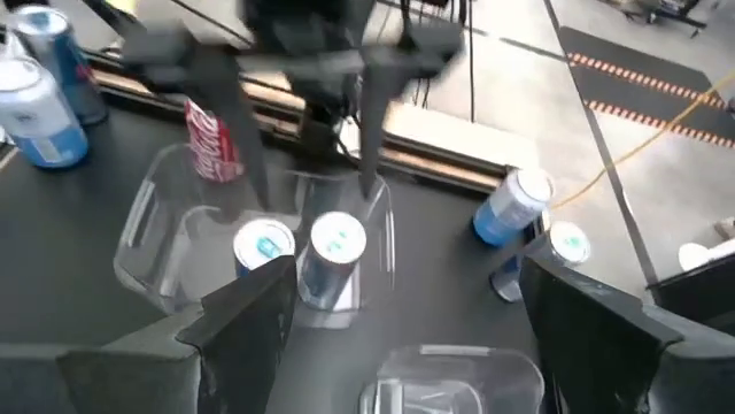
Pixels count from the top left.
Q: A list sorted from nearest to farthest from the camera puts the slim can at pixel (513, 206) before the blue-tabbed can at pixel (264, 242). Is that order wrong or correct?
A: wrong
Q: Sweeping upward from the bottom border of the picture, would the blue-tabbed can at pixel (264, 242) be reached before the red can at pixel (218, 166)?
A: yes
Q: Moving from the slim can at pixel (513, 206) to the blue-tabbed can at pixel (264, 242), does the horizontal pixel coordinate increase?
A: no
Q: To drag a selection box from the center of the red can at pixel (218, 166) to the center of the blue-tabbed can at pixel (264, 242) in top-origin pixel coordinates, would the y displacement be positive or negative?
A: positive
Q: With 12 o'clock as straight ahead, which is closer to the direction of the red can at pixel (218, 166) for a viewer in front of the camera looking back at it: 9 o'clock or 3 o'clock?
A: 3 o'clock
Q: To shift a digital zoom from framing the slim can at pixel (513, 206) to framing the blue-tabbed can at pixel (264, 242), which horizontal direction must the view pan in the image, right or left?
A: left
